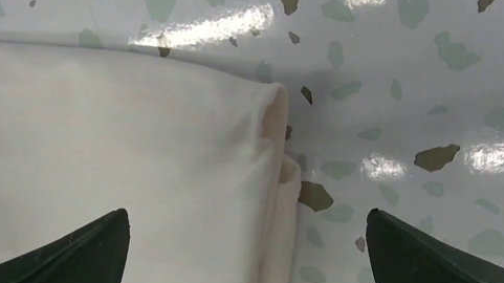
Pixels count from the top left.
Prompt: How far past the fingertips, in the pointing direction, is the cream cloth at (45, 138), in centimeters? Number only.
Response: 9.6

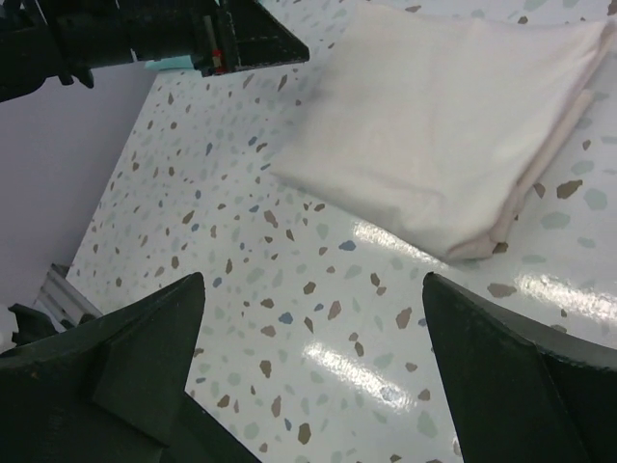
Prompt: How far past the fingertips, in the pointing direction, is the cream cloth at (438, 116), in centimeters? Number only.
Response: 24.0

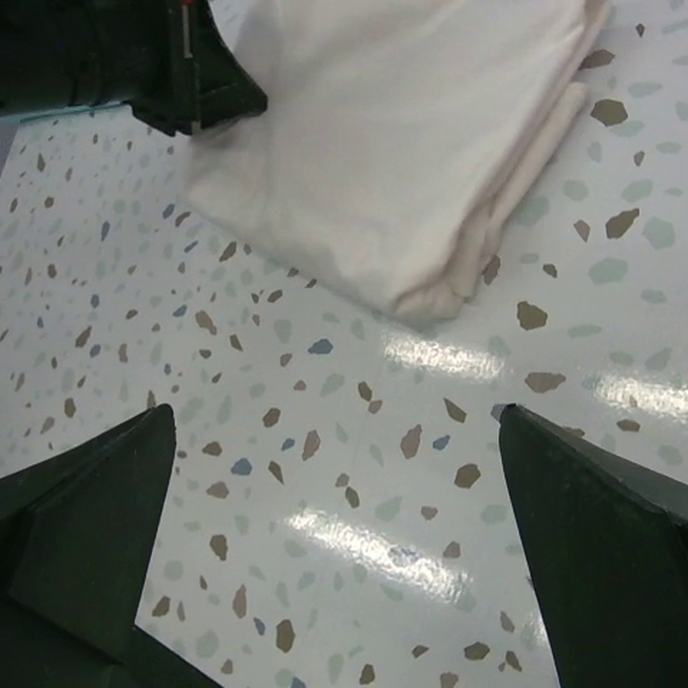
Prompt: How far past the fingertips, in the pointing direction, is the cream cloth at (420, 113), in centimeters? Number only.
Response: 27.5

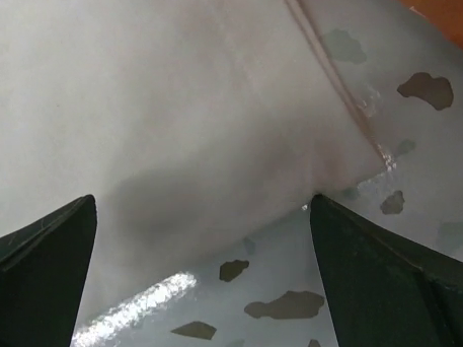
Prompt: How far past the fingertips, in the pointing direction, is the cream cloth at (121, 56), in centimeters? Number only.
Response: 4.8

